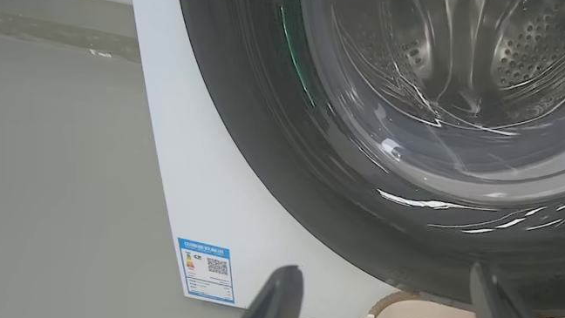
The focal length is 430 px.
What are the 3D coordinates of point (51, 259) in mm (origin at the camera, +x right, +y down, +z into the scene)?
(-317, 142, 650)

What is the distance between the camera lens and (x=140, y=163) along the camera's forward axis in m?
0.836

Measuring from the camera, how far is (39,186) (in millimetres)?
769

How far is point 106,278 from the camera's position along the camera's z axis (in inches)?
24.78

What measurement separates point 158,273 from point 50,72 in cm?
62.4

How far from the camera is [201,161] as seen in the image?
475 mm

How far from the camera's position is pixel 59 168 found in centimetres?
80.7

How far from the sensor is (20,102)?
955mm

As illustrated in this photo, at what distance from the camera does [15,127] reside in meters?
0.889

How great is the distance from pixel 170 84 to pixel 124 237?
1.122 ft

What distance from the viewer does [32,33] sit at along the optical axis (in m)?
1.147

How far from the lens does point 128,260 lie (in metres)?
0.657

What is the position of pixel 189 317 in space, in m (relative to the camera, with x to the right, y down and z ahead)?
(-0.125, 0.213, 0.582)

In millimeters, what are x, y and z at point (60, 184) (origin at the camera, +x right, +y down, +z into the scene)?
(-351, 46, 777)

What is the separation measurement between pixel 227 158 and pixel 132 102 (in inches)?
23.82

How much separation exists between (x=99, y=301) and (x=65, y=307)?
1.53 inches

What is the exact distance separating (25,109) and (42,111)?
0.029 m
